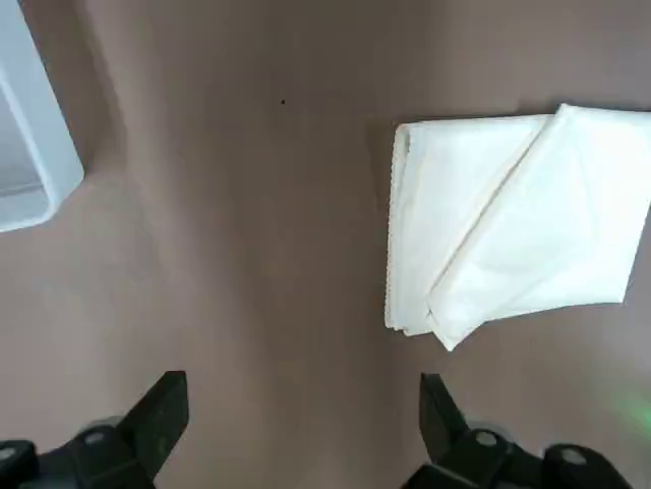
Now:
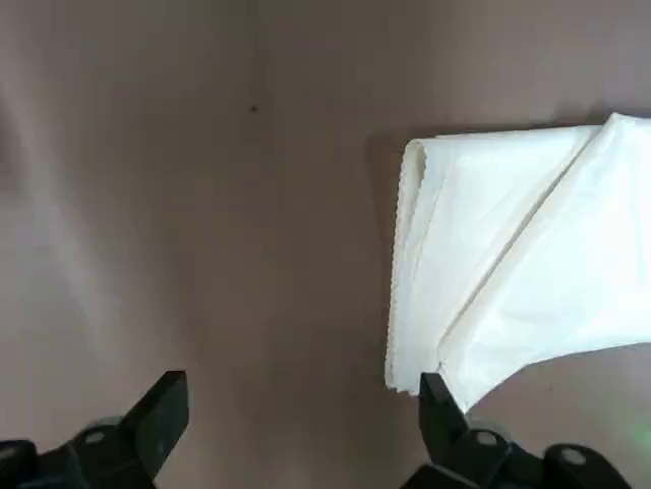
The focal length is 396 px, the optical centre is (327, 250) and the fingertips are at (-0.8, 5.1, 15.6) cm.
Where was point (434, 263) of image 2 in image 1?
[422, 223]
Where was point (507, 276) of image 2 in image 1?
[482, 236]
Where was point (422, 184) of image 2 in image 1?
[407, 160]
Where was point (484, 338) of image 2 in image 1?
[465, 286]
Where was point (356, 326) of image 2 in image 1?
[361, 275]
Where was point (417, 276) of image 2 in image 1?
[408, 233]
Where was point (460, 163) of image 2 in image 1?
[438, 143]
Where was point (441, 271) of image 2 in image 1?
[428, 231]
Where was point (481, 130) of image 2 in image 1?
[456, 118]
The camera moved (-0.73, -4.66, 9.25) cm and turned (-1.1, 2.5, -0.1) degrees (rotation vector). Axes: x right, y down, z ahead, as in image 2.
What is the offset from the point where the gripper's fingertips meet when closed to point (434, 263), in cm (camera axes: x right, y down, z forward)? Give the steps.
In image 1: (422, 223)
Lens distortion: small
Corrected for the turn = (422, 223) rotated by (1.1, -2.5, 0.1) degrees = (404, 216)
Disparity in y = 216 - 263 = -47 px
Pixels from centre = 216 - 250 = -34 px
Depth = (focal length · move down - pixels from centre · move ahead) / disparity = (396 · (-4.66) - (-34) · 9.25) / (-47) = (-1845.36 - (-314.5)) / (-47) = -1530.86 / (-47) = 32.6 cm
Right of the camera = (x - centre x) · depth / focal length = (434 - 327) · 32.6 / 396 = 8.8 cm
Down from the camera = (y - centre y) · depth / focal length = (263 - 250) · 32.6 / 396 = 1.1 cm
From the fingertips = (right, down, depth) - fingertips = (8.8, 1.1, 32.6) - (-0.8, 5.1, 15.6) = (9.6, -4.0, 17.0) cm
Between the fingers? no
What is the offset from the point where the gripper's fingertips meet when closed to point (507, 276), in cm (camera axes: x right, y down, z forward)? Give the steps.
In image 1: (482, 236)
Lens distortion: small
Corrected for the turn = (482, 236) rotated by (1.1, -2.5, 0.1) degrees = (463, 229)
Disparity in y = 229 - 276 = -47 px
Pixels from centre = 229 - 250 = -21 px
Depth = (focal length · move down - pixels from centre · move ahead) / disparity = (396 · (-4.66) - (-21) · 9.25) / (-47) = (-1845.36 - (-194.25)) / (-47) = -1651.11 / (-47) = 35.1 cm
Right of the camera = (x - centre x) · depth / focal length = (507 - 327) · 35.1 / 396 = 16.0 cm
Down from the camera = (y - centre y) · depth / focal length = (276 - 250) · 35.1 / 396 = 2.3 cm
From the fingertips = (right, down, depth) - fingertips = (16.0, 2.3, 35.1) - (-0.8, 5.1, 15.6) = (16.8, -2.8, 19.5) cm
Between the fingers? no
